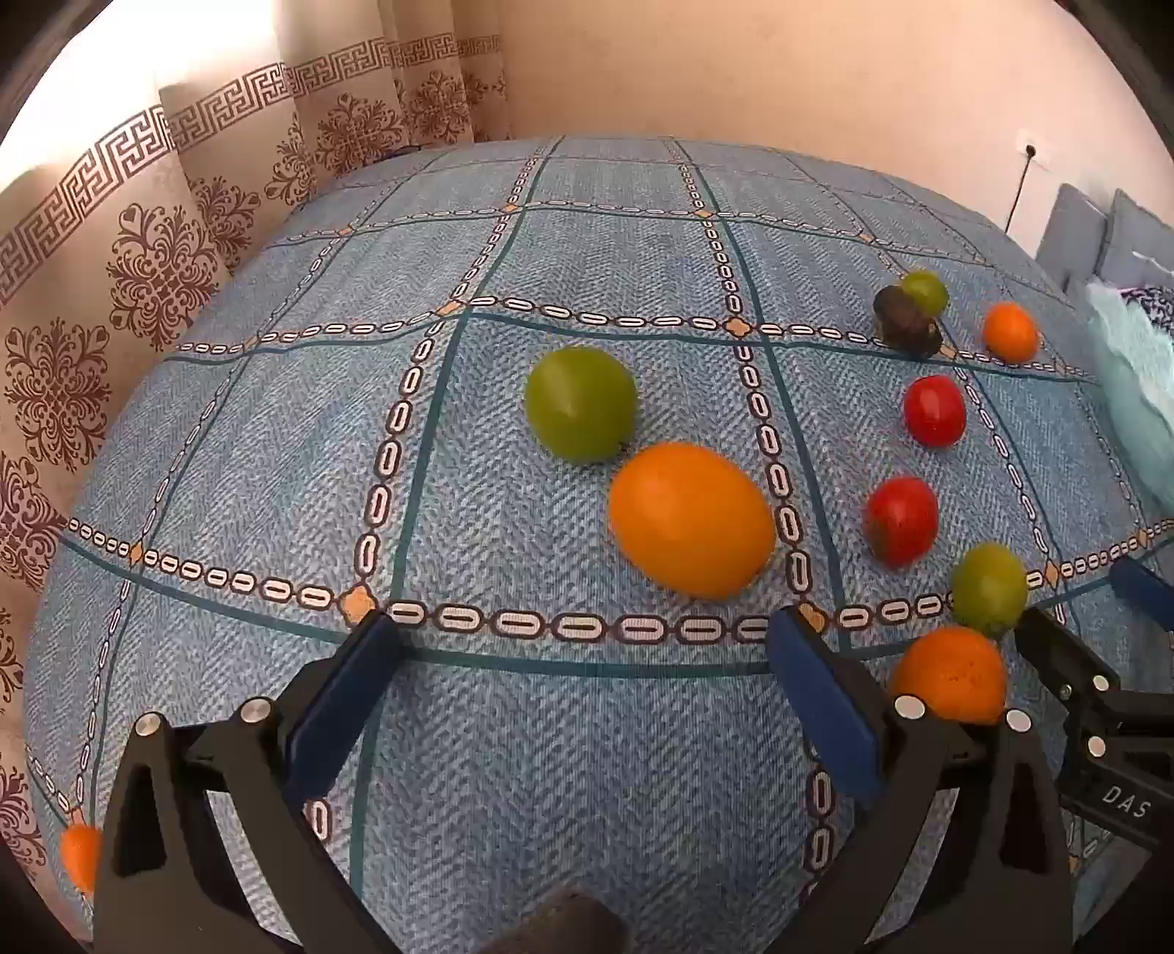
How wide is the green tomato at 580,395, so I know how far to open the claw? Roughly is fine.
32 millimetres, roughly.

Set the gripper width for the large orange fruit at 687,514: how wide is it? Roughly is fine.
Looks like 42 millimetres.

